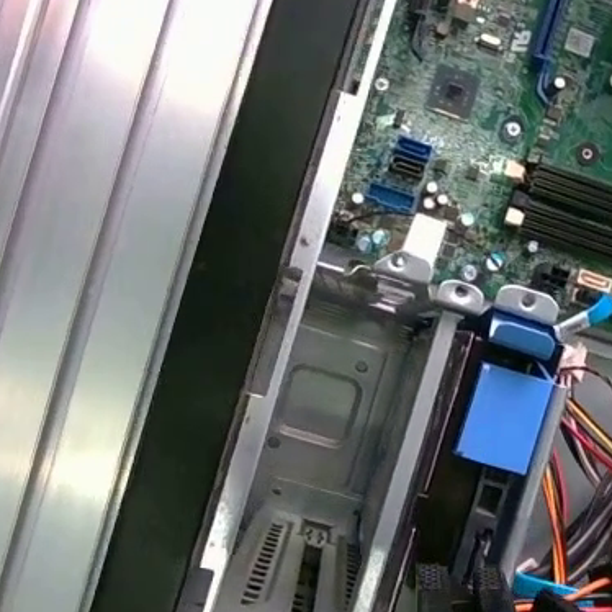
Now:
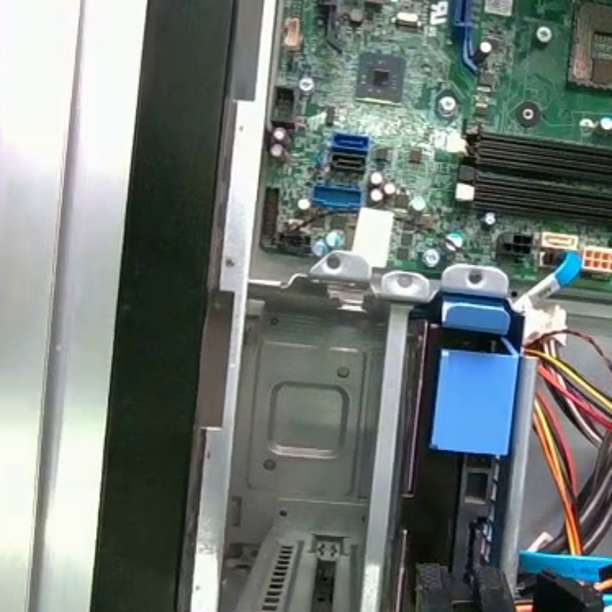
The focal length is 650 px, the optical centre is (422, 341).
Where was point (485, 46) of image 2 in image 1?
[559, 81]
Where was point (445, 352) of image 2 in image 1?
[486, 366]
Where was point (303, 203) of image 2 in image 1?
[357, 197]
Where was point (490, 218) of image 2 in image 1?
[532, 246]
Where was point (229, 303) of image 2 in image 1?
[296, 281]
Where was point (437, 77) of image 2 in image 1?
[508, 102]
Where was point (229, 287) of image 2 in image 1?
[299, 265]
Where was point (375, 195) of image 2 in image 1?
[428, 203]
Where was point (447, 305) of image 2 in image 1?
[497, 322]
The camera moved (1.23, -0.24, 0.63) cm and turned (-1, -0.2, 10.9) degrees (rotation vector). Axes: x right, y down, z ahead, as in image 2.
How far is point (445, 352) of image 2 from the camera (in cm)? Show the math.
Match in image 1: (486, 366)
Lens distortion: small
Without the rotation = (486, 366) rotated by (1, 0.2, -10.9) degrees = (491, 342)
Disparity in x = 491 - 445 = 46 px
Pixels from centre = 491 - 422 = 69 px
Depth = (focal length × move right - pixels from centre × move ahead) / disparity = (650 × 1.23 - 69 × 0.63) / 46 = (799.5 - 43.47) / 46 = 756.03 / 46 = 16.4 cm
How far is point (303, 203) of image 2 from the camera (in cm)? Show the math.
Match in image 1: (357, 197)
Lens distortion: small
Without the rotation = (357, 197) rotated by (1, 0.2, -10.9) degrees = (332, 200)
Disparity in x = 332 - 303 = 29 px
Pixels from centre = 332 - 422 = -90 px
Depth = (focal length × move right - pixels from centre × move ahead) / disparity = (650 × 1.23 - (-90) × 0.63) / 29 = (799.5 - (-56.7)) / 29 = 856.2 / 29 = 29.5 cm
